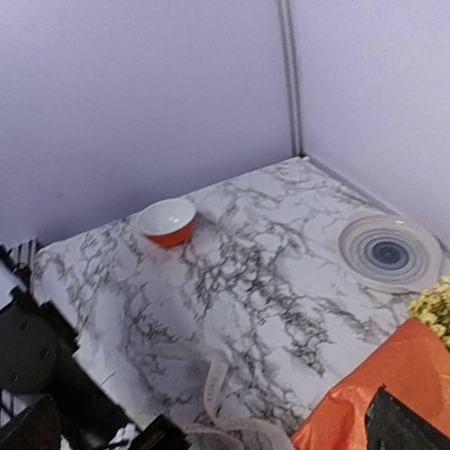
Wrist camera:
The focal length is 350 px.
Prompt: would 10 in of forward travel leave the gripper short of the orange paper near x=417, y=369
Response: no

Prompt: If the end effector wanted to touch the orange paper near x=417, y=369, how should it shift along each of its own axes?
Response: right 22.9 cm, down 18.1 cm, forward 17.1 cm

